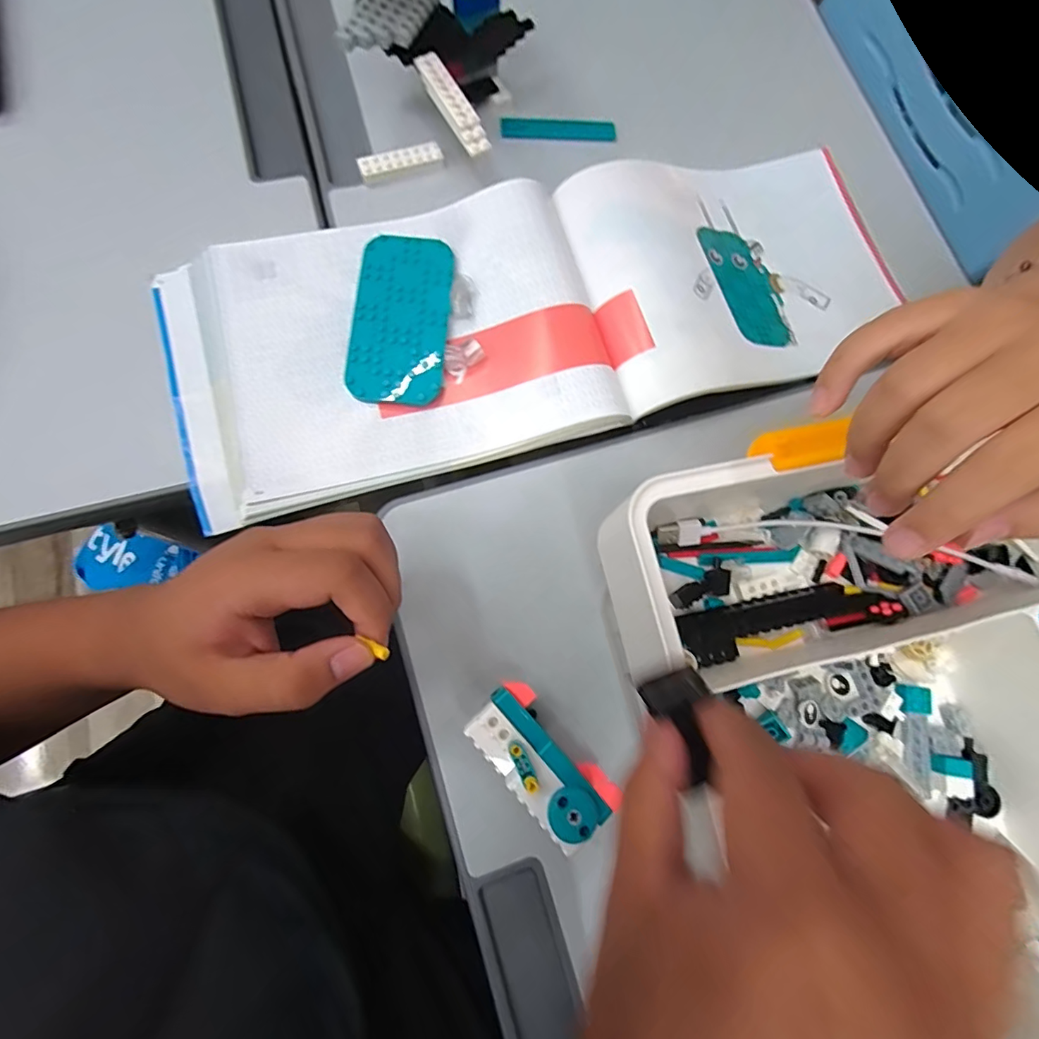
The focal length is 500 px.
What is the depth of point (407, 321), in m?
0.333
